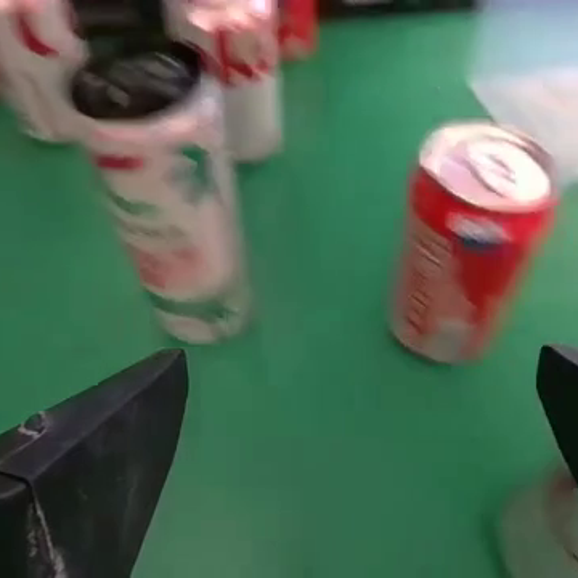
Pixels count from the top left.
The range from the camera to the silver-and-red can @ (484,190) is 21.4 centimeters.
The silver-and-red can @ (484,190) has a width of 5.5 centimeters.
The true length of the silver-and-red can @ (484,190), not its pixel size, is 12.5 centimeters.
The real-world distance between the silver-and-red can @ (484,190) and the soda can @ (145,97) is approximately 13.9 centimeters.
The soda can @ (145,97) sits 19.9 centimeters from the camera.
